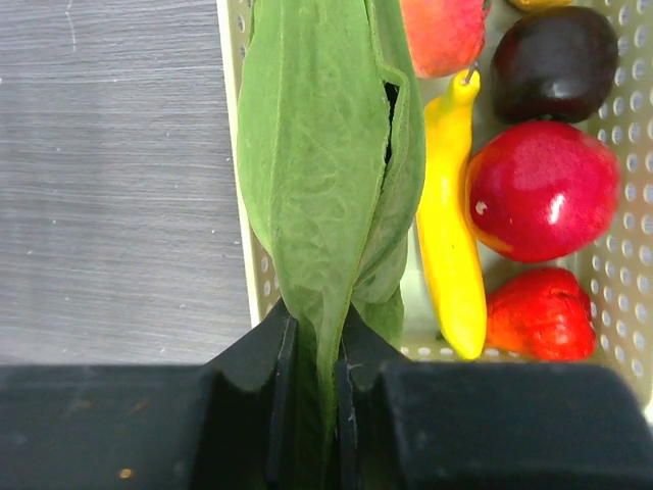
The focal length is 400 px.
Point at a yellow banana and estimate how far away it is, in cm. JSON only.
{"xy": [447, 244], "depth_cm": 23.9}
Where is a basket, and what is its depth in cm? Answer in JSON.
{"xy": [610, 267], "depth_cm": 22.2}
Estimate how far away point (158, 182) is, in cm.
31.9
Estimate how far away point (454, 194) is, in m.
0.230
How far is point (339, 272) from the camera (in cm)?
11.1
